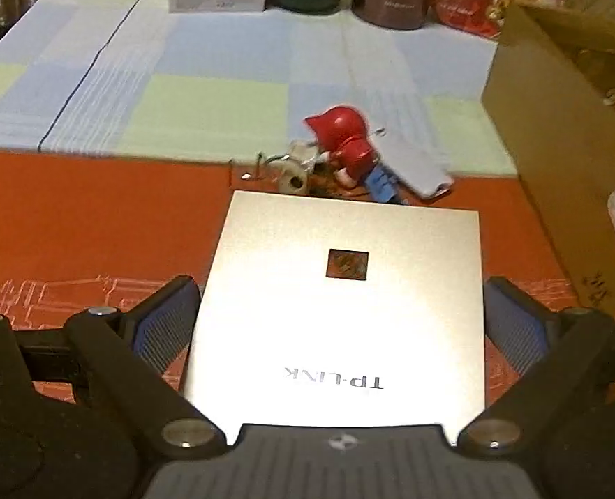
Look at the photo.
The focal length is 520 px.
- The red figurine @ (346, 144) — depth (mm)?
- 421 mm
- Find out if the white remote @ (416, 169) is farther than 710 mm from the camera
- Nope
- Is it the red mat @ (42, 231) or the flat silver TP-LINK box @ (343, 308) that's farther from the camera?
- The red mat
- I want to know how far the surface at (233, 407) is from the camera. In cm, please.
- 13.5 cm
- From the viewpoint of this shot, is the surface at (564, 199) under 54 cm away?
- Yep
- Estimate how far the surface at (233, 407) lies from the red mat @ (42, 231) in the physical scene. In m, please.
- 0.280 m
